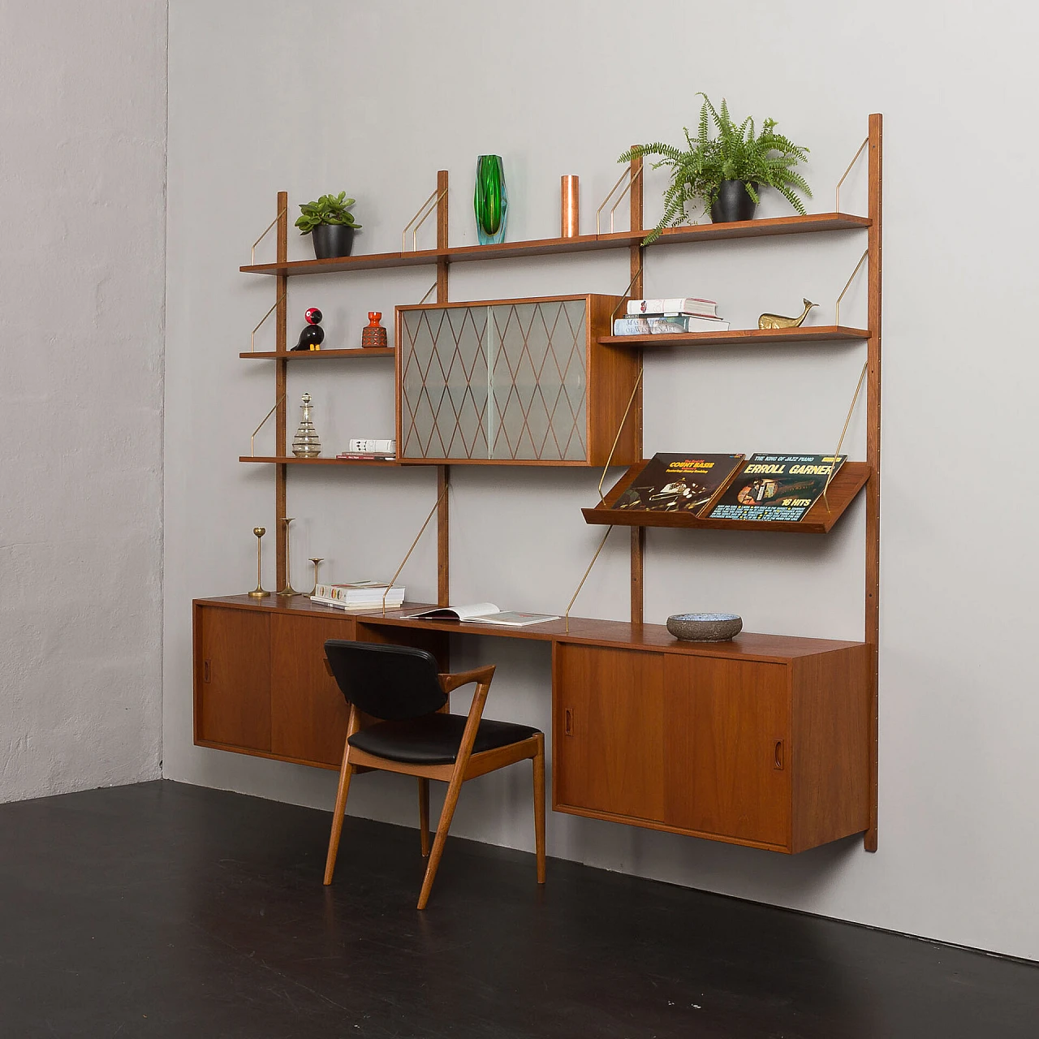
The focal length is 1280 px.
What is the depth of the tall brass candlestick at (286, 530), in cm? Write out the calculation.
Endpoints: (290, 517), (287, 596)
True size ≈ 33.7 cm
Apparent size = √((290 - 287)² + (596 - 517)²) = 79 px
Depth = focal length · true size / apparent size = 1280 · 33.7 / 79 = 546.0 cm
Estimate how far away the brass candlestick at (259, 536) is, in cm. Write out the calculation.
Endpoints: (259, 526), (258, 598)
True size ≈ 29.8 cm
Apparent size = √((259 - 258)² + (598 - 526)²) = 72 px
Depth = focal length · true size / apparent size = 1280 · 29.8 / 72 = 529.8 cm
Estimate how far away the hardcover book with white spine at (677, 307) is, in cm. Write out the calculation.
Endpoints: (625, 306), (716, 308)
True size ≈ 28.7 cm
Apparent size = √((716 - 625)² + (308 - 306)²) = 91 px
Depth = focal length · true size / apparent size = 1280 · 28.7 / 91 = 403.7 cm
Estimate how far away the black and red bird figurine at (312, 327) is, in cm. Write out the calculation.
Endpoints: (318, 308), (304, 350)
True size ≈ 17.6 cm
Apparent size = √((318 - 304)² + (350 - 308)²) = 44 px
Depth = focal length · true size / apparent size = 1280 · 17.6 / 44 = 512.0 cm
